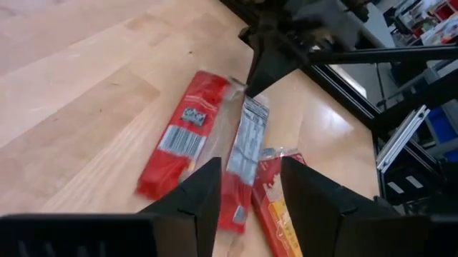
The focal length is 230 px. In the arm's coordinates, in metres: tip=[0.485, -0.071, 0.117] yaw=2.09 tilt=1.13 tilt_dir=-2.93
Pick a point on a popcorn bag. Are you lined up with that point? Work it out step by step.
Popcorn bag: pixel (269, 206)
Where the gripper would land if lowered vertically: (166, 231)
Gap right in the picture ≈ 0.099 m
Gap up in the picture ≈ 0.037 m
Picture right, in the arm's axes = (cos(yaw), sin(yaw)) = (cos(2.09), sin(2.09)) = (-0.496, 0.868)
Picture up, in the arm's axes = (-sin(yaw), cos(yaw)) = (-0.868, -0.496)
Move = gap right · picture right + gap up · picture up = 0.099 · (-0.496, 0.868) + 0.037 · (-0.868, -0.496) = (-0.081, 0.068) m
Target = tip + move = (0.485, -0.071) + (-0.081, 0.068) = (0.404, -0.003) m
Distance to move = √((-0.081)² + 0.068²) = 0.106 m
Lined up (within 0.02 m)? 0.106 ≥ 0.02, so no
